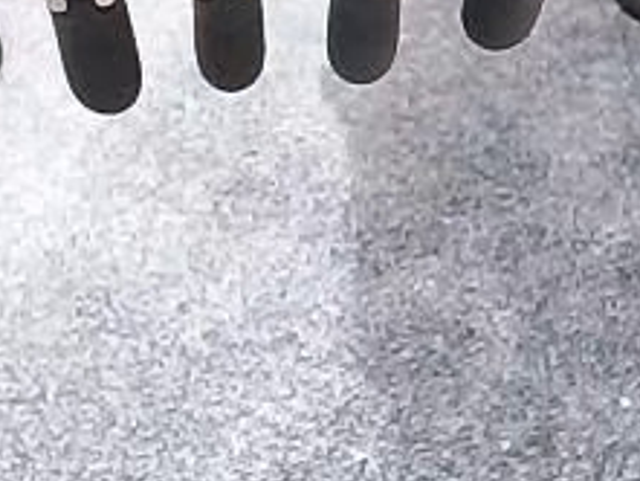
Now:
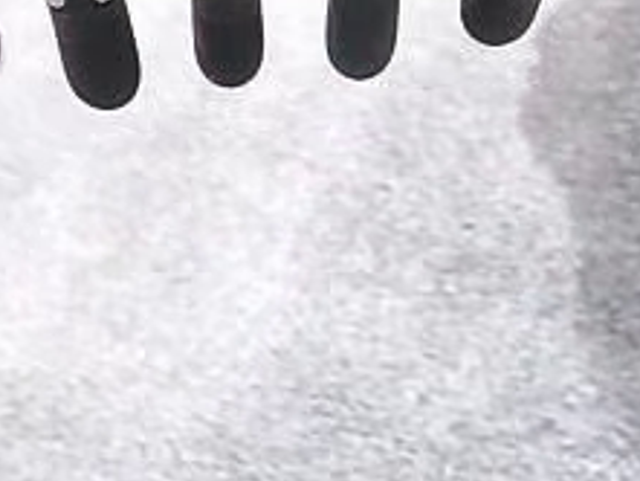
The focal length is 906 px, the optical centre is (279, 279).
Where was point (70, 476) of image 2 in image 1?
out of view
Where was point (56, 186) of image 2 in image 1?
out of view
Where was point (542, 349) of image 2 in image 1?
[298, 270]
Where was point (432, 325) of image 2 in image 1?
[202, 239]
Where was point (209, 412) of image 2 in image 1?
out of view
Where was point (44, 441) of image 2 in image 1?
out of view
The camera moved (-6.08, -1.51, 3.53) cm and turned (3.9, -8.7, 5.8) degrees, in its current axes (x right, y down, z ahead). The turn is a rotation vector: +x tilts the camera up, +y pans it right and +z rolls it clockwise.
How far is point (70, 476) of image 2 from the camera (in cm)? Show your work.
Match in image 1: out of view, so can't triangulate
Estimated depth ≈ 59.6 cm
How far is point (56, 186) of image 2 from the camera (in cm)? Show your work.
Match in image 1: out of view, so can't triangulate
Estimated depth ≈ 74.6 cm
